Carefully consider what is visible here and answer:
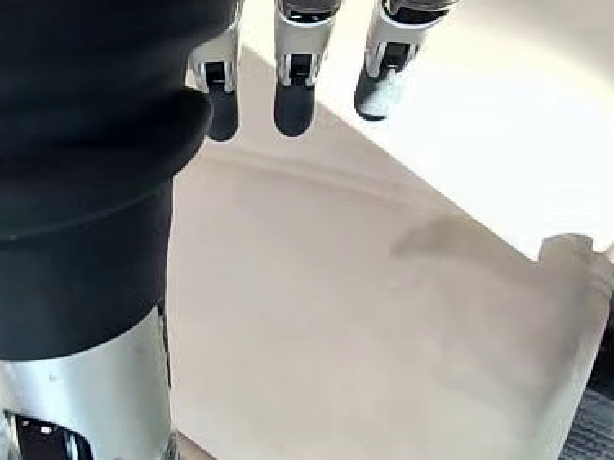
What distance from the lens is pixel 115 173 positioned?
0.176ft

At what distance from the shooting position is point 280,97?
7.07 inches

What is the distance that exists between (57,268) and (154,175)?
16mm

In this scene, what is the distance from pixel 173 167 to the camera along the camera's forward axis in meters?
0.060

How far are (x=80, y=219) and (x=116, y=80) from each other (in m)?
0.016

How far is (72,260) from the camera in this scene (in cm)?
5.5

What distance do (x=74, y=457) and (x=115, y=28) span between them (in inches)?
2.25

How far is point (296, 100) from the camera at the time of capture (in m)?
0.178

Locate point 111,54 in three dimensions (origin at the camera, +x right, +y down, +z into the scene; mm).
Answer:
(-21, -19, 50)

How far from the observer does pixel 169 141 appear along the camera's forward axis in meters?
0.059

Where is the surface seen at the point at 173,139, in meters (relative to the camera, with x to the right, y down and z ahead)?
(-0.016, -0.011, 0.059)

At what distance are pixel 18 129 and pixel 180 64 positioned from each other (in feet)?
0.067

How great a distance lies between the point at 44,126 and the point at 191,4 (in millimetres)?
22

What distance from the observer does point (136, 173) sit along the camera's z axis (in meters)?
0.055

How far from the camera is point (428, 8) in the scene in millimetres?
133

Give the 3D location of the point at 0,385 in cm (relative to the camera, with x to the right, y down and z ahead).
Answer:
(-4.1, 2.1, 6.0)

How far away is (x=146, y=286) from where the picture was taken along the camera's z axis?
0.212 ft
